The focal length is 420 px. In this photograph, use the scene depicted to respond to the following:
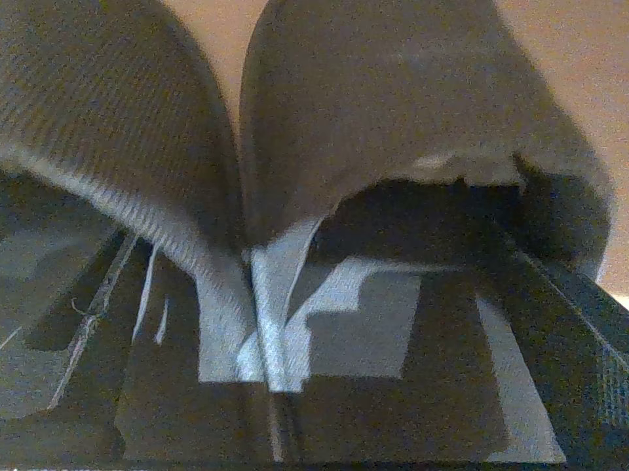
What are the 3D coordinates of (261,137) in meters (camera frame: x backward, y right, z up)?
(-0.123, -0.016, 0.029)

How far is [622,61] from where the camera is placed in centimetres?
15.6

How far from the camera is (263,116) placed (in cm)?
12.8

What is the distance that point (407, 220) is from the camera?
0.418 feet

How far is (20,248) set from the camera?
0.367 ft

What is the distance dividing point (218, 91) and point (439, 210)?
0.286 ft

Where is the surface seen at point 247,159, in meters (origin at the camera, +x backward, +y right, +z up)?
(-0.130, -0.021, 0.024)

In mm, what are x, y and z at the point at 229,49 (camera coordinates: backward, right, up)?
(-152, -31, 68)

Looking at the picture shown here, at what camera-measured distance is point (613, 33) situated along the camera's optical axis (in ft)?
0.520

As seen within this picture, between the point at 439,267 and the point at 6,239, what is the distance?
0.123 meters

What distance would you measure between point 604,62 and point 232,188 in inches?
5.54

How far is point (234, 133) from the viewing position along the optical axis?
138mm

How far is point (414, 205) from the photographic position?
0.127m

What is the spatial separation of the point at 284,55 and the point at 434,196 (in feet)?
0.226

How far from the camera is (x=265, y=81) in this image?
0.461 feet

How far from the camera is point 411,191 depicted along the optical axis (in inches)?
4.96

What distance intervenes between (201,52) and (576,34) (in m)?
0.138

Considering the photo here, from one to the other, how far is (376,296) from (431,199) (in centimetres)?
3.3
